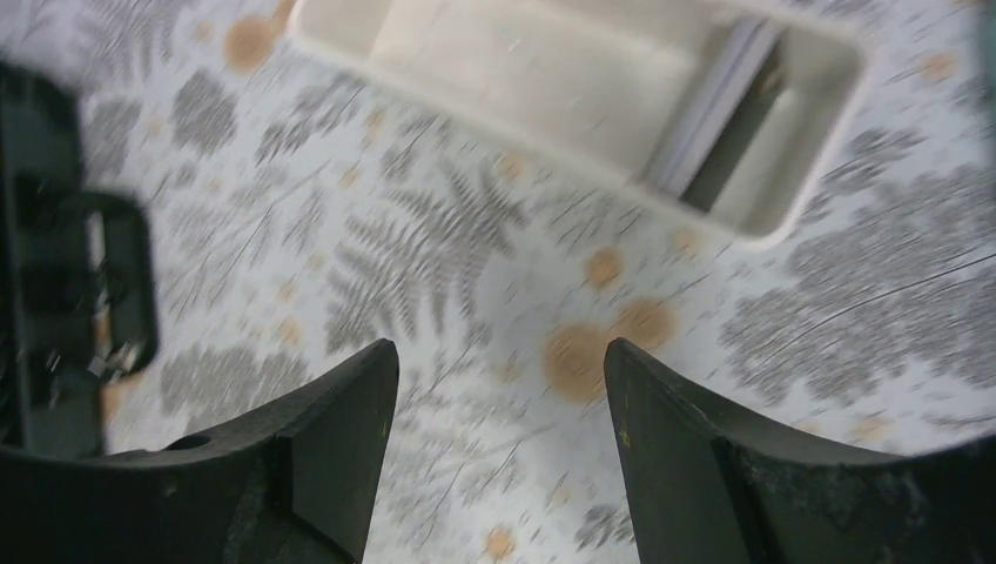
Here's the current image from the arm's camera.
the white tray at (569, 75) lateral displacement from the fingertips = right by 39 millimeters
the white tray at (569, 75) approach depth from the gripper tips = 198 millimeters
